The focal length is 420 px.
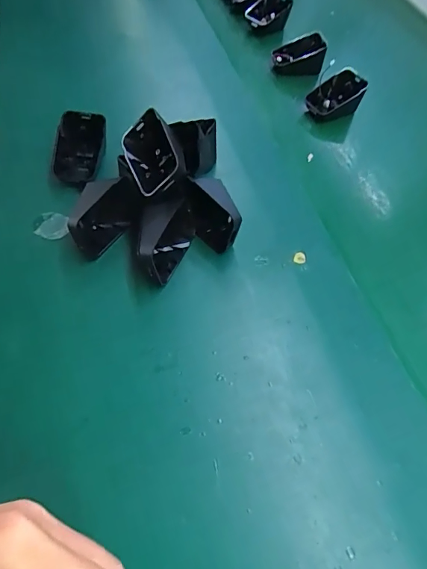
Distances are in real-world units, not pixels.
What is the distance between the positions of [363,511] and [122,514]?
0.147 m

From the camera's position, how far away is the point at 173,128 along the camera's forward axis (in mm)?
360

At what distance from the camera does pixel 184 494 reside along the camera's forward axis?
261 mm

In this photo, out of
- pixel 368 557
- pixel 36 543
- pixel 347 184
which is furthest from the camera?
pixel 347 184

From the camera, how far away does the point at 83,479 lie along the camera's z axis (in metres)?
0.257

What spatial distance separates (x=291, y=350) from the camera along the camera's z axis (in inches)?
12.52

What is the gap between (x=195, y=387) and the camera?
299 millimetres

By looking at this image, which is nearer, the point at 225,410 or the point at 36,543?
the point at 36,543

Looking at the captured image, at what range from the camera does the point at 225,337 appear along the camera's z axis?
0.323m

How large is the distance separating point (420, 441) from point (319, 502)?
0.084 m

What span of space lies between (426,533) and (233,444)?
126mm

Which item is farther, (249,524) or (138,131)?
(138,131)

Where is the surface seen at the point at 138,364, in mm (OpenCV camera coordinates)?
(-55, 59, 308)

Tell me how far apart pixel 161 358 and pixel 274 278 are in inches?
4.62

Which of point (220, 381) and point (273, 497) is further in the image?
point (220, 381)

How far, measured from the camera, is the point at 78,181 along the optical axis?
40.5 centimetres

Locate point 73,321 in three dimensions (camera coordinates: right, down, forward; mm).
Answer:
(-110, 29, 328)

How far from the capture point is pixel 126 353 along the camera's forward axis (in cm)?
31.3

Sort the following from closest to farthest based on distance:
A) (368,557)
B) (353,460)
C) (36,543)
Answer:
(36,543) → (368,557) → (353,460)

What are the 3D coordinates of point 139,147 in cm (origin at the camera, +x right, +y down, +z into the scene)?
(-6.2, -11.6, 35.5)

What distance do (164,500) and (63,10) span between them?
0.680 metres

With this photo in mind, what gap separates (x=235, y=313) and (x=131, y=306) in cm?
8.4

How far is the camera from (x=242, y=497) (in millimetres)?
261
